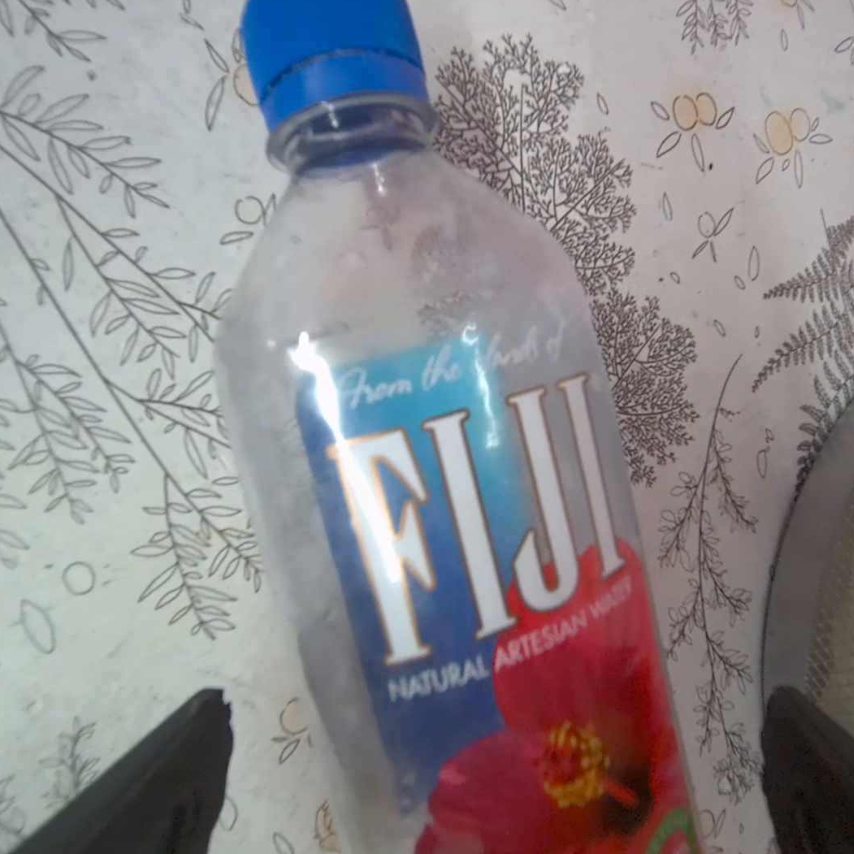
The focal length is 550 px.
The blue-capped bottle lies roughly 5.8 cm from the fingertips.
